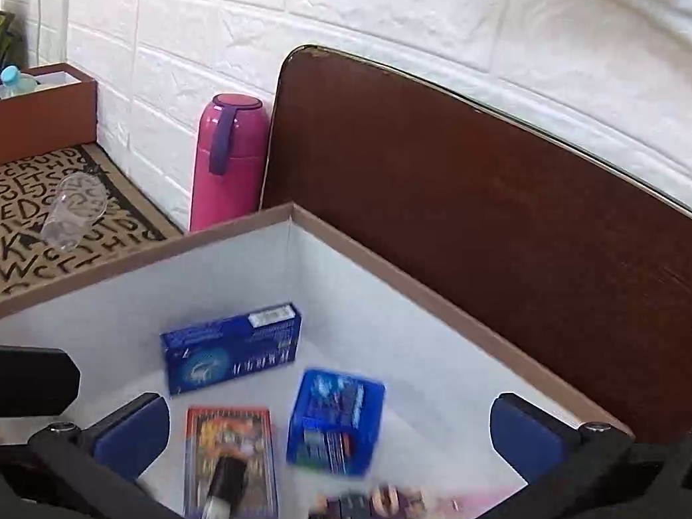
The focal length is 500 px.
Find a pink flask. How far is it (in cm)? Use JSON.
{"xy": [230, 160], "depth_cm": 39.8}
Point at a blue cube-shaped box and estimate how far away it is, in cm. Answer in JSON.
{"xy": [336, 421], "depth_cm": 30.6}
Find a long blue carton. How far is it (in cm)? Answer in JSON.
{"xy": [231, 354], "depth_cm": 36.8}
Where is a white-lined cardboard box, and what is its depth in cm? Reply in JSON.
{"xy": [253, 247], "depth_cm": 38.3}
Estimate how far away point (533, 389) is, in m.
0.281
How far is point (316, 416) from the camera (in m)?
0.307
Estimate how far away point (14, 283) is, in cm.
43.5
